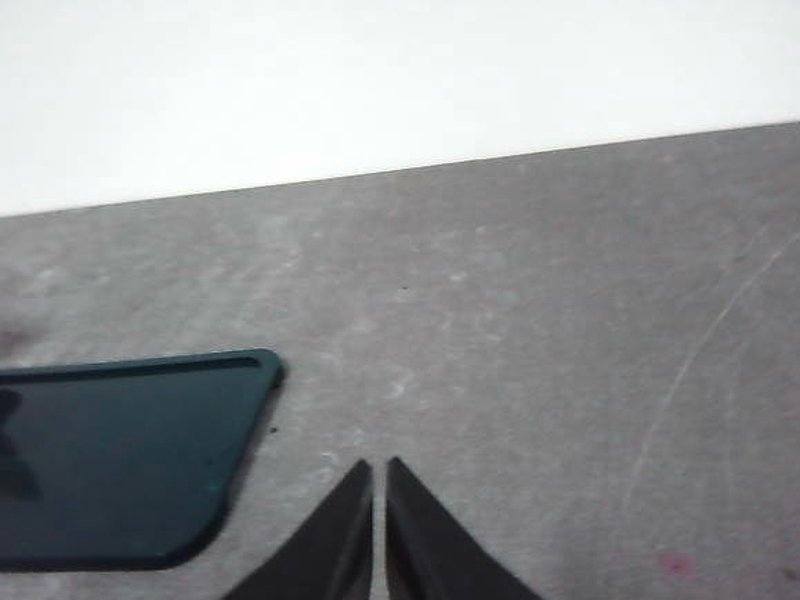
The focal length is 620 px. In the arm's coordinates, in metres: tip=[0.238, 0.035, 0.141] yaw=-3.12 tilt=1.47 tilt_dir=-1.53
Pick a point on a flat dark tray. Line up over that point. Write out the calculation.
Flat dark tray: pixel (87, 455)
Going straight down, the gripper lands: below the image
Error right in the image ≈ -0.187 m
Error up in the image ≈ 0.182 m
Image right, in the arm's axes = (cos(yaw), sin(yaw)) = (cos(-3.12), sin(-3.12)) = (-1.000, -0.022)
Image up, in the arm's axes = (-sin(yaw), cos(yaw)) = (0.022, -1.000)
Move = error right * image right + error up * image up = -0.187 * (-1.000, -0.022) + 0.182 * (0.022, -1.000) = (0.191, -0.178) m
Target = tip + move = (0.238, 0.035) + (0.191, -0.178) = (0.429, -0.143) m
Distance to move = sqrt(0.191^2 + (-0.178)^2) = 0.261 m
Lined up to begin with (within 0.02 m)? 0.261 >= 0.02, so no
